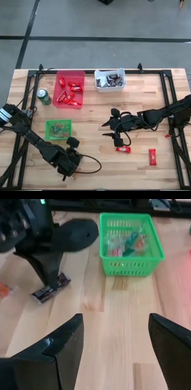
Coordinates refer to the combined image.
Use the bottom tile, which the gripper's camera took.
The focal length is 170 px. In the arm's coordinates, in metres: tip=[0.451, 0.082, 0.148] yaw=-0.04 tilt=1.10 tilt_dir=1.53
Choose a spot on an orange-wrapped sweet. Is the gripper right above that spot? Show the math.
Orange-wrapped sweet: pixel (0, 288)
Going straight down, the gripper lands at: (111, 385)
Gap right in the picture: about -0.196 m
Gap up in the picture: about 0.151 m
Picture right, in the arm's axes = (cos(yaw), sin(yaw)) = (cos(-0.04), sin(-0.04)) = (0.999, -0.040)
Picture up, in the arm's axes = (-sin(yaw), cos(yaw)) = (0.040, 0.999)
Move = gap right * picture right + gap up * picture up = -0.196 * (0.999, -0.040) + 0.151 * (0.040, 0.999) = (-0.190, 0.159) m
New position = tip + move = (0.451, 0.082) + (-0.190, 0.159) = (0.261, 0.241) m
Length of the move = sqrt((-0.190)^2 + 0.159^2) = 0.248 m
Lined up (within 0.02 m)? 0.248 >= 0.02, so no
